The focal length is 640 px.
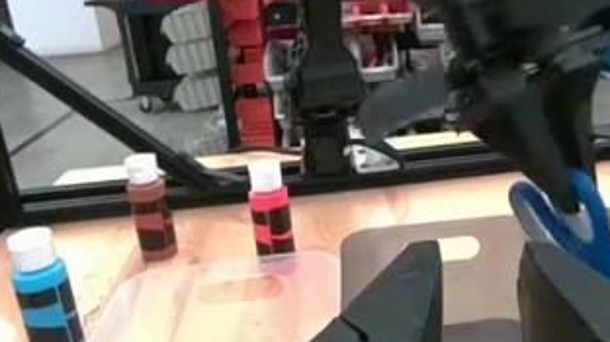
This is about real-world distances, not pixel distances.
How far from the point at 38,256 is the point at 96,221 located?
28.6 cm

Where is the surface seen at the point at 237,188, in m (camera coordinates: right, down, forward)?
(-0.074, 0.020, 0.759)

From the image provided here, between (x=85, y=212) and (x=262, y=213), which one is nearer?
(x=262, y=213)

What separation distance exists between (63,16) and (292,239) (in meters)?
4.829

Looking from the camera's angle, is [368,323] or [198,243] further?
[198,243]

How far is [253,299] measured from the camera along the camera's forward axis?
1.835 ft

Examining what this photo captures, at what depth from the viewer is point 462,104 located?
1.055 ft

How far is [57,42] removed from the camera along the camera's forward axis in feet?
16.481

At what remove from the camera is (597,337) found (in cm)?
6.6

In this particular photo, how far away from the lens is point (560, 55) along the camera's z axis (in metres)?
0.288

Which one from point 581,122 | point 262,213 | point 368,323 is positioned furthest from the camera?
point 262,213

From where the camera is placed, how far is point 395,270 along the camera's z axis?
0.091 metres

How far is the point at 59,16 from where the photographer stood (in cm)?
495.9

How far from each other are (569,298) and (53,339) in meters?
0.479

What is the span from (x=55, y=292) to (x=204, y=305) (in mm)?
122

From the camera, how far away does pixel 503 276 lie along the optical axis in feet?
1.487

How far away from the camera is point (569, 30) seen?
0.279 m

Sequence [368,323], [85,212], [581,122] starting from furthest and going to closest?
[85,212] > [581,122] > [368,323]

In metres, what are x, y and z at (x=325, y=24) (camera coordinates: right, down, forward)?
(0.023, -0.151, 0.656)

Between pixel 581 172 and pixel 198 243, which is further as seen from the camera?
pixel 198 243

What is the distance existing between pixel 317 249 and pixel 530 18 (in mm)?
399

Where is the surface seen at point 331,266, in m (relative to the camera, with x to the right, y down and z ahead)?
(0.027, 0.089, 0.594)

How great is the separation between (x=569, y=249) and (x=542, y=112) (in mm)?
78
